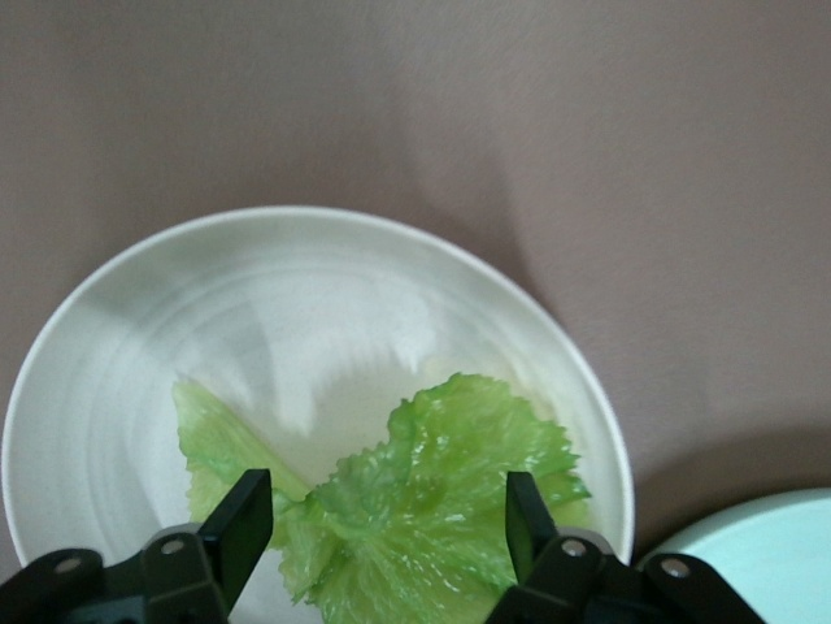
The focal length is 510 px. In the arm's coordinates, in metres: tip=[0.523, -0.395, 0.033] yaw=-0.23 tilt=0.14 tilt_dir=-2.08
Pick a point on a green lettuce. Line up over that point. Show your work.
Green lettuce: pixel (396, 540)
Where the gripper would land: (391, 486)
Gap right in the picture ≈ 0.000 m
Gap up in the picture ≈ -0.024 m
Picture right, in the arm's axes = (cos(yaw), sin(yaw)) = (cos(-0.23), sin(-0.23)) = (0.974, -0.228)
Picture up, in the arm's axes = (-sin(yaw), cos(yaw)) = (0.228, 0.974)
Move = gap right × picture right + gap up × picture up = 0.000 × (0.974, -0.228) + (-0.024) × (0.228, 0.974) = (-0.005, -0.023) m
New position = tip + move = (0.523, -0.395) + (-0.005, -0.023) = (0.518, -0.418) m
Distance to move = √((-0.005)² + (-0.023)²) = 0.024 m
Lined up already (within 0.02 m)? 0.024 ≥ 0.02, so no
